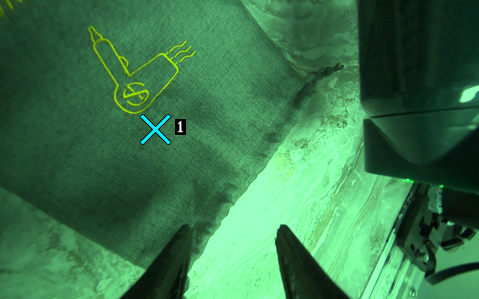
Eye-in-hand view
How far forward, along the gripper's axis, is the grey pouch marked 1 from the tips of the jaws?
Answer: ~58 mm
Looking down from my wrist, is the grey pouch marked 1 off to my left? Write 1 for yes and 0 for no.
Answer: 1
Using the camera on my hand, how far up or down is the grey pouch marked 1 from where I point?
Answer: up by 37 mm
